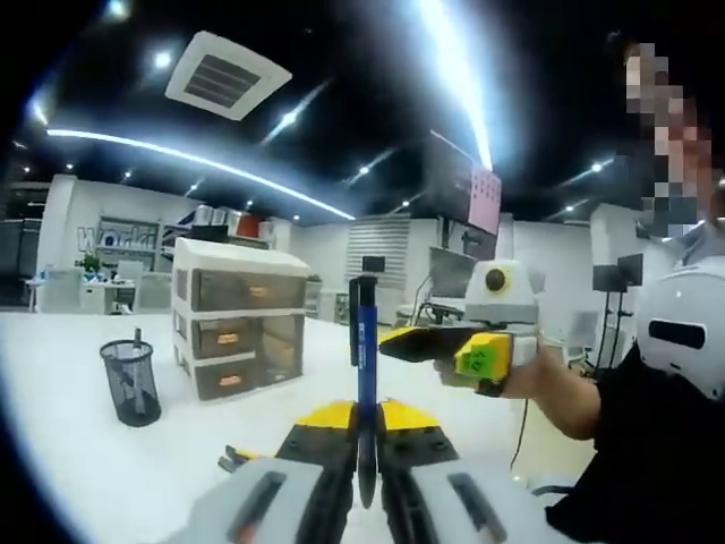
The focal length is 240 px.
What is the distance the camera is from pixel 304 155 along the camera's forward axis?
3.159 m

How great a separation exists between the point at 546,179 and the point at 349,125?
10.049 ft

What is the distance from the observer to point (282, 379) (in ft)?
1.323

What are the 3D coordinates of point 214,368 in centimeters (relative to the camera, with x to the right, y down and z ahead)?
(-22.5, 11.9, 28.6)

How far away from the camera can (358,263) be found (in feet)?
18.604

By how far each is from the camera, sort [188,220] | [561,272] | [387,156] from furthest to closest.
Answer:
[188,220] > [561,272] > [387,156]

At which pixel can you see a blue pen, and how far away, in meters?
(364, 375), 0.096 meters

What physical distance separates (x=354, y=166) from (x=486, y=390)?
3.900 meters

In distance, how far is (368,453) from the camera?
94 millimetres

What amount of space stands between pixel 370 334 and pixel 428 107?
2.791 meters

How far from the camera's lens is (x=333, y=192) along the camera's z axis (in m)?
4.516

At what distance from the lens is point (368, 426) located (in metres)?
0.096

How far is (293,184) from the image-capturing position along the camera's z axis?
4119 mm

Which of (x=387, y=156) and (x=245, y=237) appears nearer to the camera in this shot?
(x=387, y=156)

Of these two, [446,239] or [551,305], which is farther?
[551,305]

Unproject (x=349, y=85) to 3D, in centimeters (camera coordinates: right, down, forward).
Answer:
(-18.1, -200.4, 173.2)

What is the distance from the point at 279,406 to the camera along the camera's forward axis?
1.071ft

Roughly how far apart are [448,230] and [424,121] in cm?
207.0

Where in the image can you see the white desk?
(80, 455)

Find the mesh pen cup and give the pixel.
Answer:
[129, 381]
